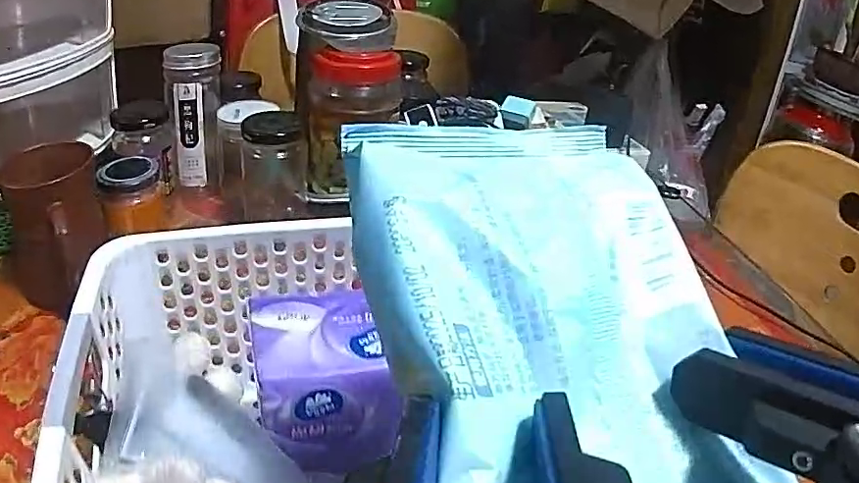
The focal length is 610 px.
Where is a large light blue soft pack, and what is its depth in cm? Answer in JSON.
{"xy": [539, 301], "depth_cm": 13.9}
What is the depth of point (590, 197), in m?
0.162
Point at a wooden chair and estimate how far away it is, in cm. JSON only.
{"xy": [853, 242], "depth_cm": 72.1}
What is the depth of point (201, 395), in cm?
24.0
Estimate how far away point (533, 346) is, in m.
0.134
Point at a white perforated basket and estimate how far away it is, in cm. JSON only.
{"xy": [108, 321], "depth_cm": 26.8}
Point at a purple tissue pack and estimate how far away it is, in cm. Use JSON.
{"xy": [324, 370], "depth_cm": 26.2}
